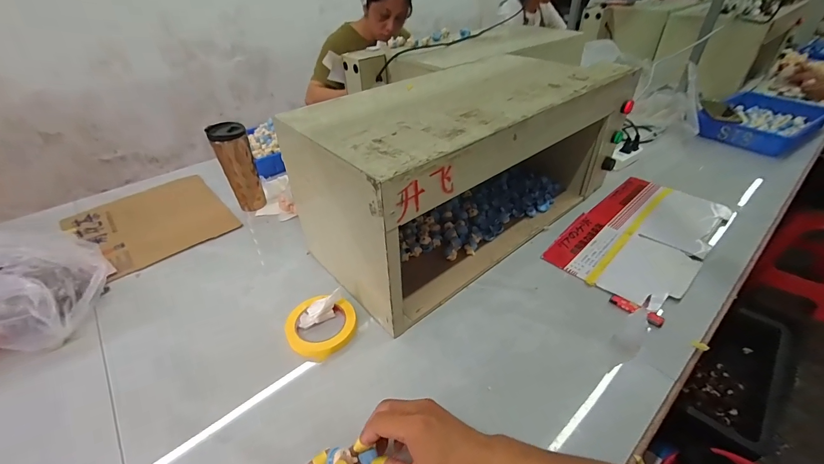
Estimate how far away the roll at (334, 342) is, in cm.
57.2
